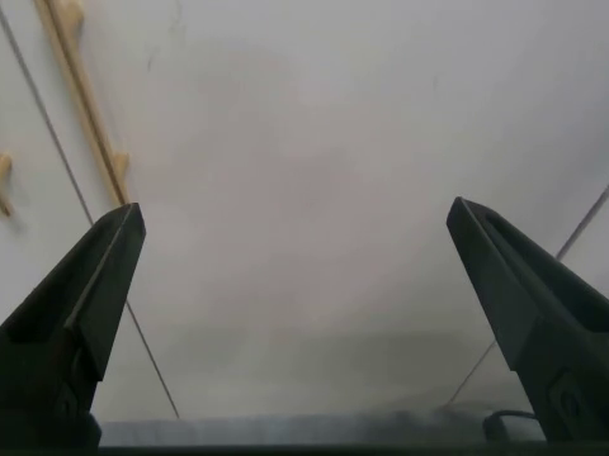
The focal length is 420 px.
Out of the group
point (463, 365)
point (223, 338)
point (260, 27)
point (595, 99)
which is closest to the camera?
point (260, 27)

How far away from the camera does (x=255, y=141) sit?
0.261 m

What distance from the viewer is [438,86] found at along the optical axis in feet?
0.822

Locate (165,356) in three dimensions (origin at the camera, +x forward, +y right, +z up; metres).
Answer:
(0.453, -0.157, -0.146)

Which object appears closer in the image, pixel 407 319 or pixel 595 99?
pixel 595 99

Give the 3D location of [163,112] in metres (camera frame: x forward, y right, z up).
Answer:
(0.238, -0.084, 0.069)

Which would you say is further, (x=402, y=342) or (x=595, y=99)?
(x=402, y=342)

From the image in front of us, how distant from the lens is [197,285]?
362mm

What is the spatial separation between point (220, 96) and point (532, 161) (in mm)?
222

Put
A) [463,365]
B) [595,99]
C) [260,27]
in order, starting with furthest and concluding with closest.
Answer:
1. [463,365]
2. [595,99]
3. [260,27]

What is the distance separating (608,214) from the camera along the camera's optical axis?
0.358 m

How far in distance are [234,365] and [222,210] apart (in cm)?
25.6

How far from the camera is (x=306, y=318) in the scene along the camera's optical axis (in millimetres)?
421

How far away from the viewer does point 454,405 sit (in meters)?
0.666

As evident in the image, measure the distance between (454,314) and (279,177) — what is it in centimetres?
27.1

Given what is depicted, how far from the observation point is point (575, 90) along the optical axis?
0.266 m

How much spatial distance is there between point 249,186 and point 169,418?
0.471 m

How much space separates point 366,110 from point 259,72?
0.070 metres

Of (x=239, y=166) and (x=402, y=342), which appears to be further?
(x=402, y=342)

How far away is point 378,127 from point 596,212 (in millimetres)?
218

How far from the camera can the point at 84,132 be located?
23.2 cm

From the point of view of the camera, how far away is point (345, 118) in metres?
0.258

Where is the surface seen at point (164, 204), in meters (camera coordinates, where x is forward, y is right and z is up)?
(0.289, -0.101, 0.017)
